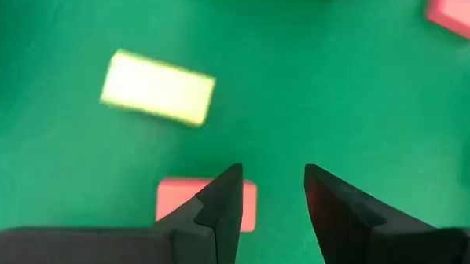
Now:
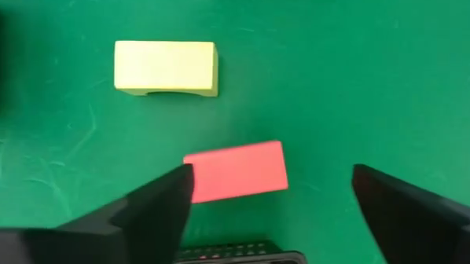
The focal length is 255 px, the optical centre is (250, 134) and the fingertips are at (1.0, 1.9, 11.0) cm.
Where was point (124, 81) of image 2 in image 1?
[114, 95]
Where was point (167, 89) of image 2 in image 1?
[156, 113]
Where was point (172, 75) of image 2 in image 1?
[166, 100]
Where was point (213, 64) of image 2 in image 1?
[207, 99]
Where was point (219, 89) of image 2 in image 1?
[205, 122]
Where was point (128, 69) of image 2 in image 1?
[121, 85]
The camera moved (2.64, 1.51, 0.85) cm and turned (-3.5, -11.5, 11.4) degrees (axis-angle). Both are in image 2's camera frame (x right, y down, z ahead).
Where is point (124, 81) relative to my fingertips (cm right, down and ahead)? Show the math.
In image 1: (114, 95)
Lens distortion: small
Corrected for the turn = (114, 95) rotated by (3.5, 11.5, -11.4) degrees = (167, 104)
Shift in x = 167 − 124 = 43 px
Pixels from centre = 167 − 250 = -83 px
Depth = (focal length × move right − pixels from centre × move ahead) ÷ shift = (255 × 2.64 − (-83) × 0.85) ÷ 43 = (673.2 − (-70.55)) ÷ 43 = 743.75 ÷ 43 = 17.3 cm
Right of the camera = (x − centre x) × depth ÷ focal length = (124 − 250) × 17.3 ÷ 255 = -8.5 cm
Down from the camera = (y − centre y) × depth ÷ focal length = (81 − 134) × 17.3 ÷ 255 = -3.6 cm
Offset = (right, down, depth) − fingertips = (-8.5, -3.6, 17.3) − (1.0, 1.9, 11.0) = (-9.5, -5.5, 6.3) cm
Would the fingertips close on that exact spot? no
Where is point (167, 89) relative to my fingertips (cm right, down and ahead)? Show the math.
In image 1: (156, 113)
Lens distortion: small
Corrected for the turn = (156, 113) rotated by (3.5, 11.5, -11.4) degrees = (207, 112)
Shift in x = 207 − 167 = 40 px
Pixels from centre = 207 − 250 = -43 px
Depth = (focal length × move right − pixels from centre × move ahead) ÷ shift = (255 × 2.64 − (-43) × 0.85) ÷ 40 = (673.2 − (-36.55)) ÷ 40 = 709.75 ÷ 40 = 17.7 cm
Right of the camera = (x − centre x) × depth ÷ focal length = (167 − 250) × 17.7 ÷ 255 = -5.8 cm
Down from the camera = (y − centre y) × depth ÷ focal length = (89 − 134) × 17.7 ÷ 255 = -3.1 cm
Offset = (right, down, depth) − fingertips = (-5.8, -3.1, 17.7) − (1.0, 1.9, 11.0) = (-6.8, -5.0, 6.7) cm
Would the fingertips close on that exact spot? no
